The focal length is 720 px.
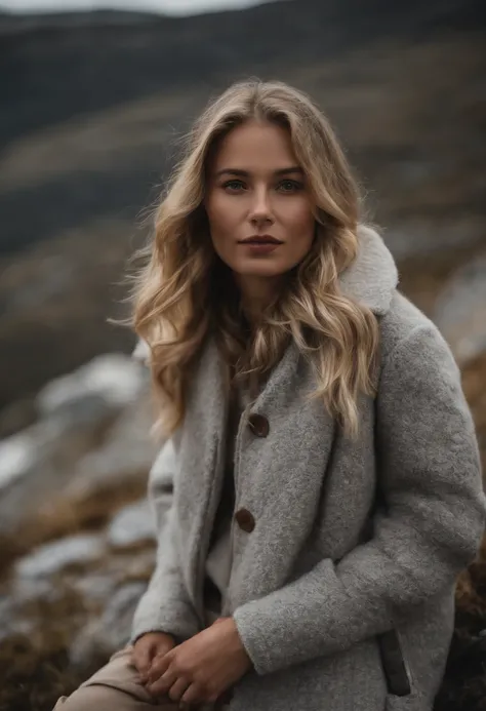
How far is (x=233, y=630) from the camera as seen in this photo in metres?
1.51

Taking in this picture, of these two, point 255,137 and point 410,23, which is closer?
point 255,137

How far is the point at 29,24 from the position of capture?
16.3ft

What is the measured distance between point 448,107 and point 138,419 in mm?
2981

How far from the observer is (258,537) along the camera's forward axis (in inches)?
60.9

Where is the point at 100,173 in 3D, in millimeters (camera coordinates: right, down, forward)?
(-1090, -1394, 5512)

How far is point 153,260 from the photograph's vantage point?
6.23ft

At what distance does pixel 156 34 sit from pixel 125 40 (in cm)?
23

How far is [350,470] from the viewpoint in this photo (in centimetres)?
150

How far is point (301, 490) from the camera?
1498 mm

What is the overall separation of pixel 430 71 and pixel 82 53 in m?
2.51

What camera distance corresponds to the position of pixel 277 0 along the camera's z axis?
16.7ft

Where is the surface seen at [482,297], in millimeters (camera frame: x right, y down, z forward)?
(1466, -358, 4395)

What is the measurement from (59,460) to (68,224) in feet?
6.41

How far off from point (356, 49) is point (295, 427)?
4.37m

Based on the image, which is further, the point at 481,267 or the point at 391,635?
the point at 481,267

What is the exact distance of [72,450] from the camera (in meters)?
4.55

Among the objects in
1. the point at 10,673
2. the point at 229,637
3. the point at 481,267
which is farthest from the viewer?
the point at 481,267

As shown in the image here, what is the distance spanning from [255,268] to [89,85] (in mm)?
4335

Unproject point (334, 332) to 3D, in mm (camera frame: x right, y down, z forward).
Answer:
(188, -46, 1472)

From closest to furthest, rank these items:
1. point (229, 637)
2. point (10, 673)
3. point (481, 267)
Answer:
point (229, 637), point (10, 673), point (481, 267)

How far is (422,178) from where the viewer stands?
505 centimetres
